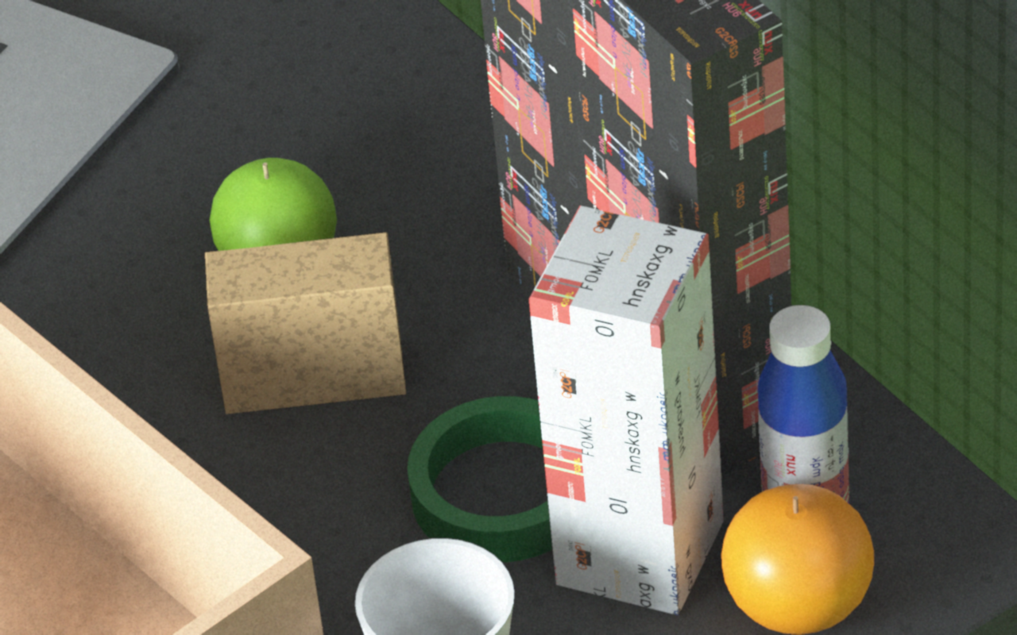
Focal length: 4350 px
Estimate the distance from the camera to the bottle at (802, 406). [cm]
=> It's about 218 cm away.
Estimate how far the spot at (385, 467) lies from the bottle at (802, 406) in the physical scene. [cm]
=> Straight line: 25 cm.
Work out how far the spot at (736, 37) is from the camera's viewpoint. [cm]
=> Looks like 209 cm.
Tell me whether the spot at (648, 453) is closer to the camera than the spot at (56, 90). Return a boolean.
=> true
What's the camera depth reading for the box at (653, 152)? [cm]
=> Roughly 217 cm.
What depth would a depth sensor at the camera report for the spot at (593, 248)? [cm]
=> 212 cm from the camera.
What's the depth to the spot at (533, 42)? [cm]
=> Estimated at 224 cm.
Range to the spot at (528, 122)? [cm]
=> About 229 cm from the camera.
